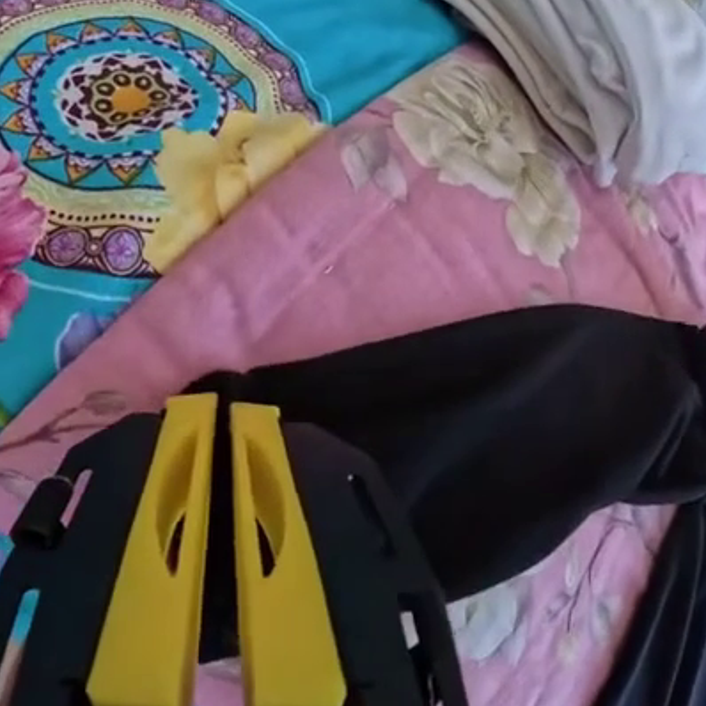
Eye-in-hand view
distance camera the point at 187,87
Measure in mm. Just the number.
244
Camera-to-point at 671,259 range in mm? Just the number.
470
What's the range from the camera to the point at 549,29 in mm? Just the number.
369
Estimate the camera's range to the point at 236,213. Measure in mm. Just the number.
231
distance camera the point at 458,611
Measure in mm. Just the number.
239
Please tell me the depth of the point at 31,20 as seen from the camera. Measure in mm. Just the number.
206
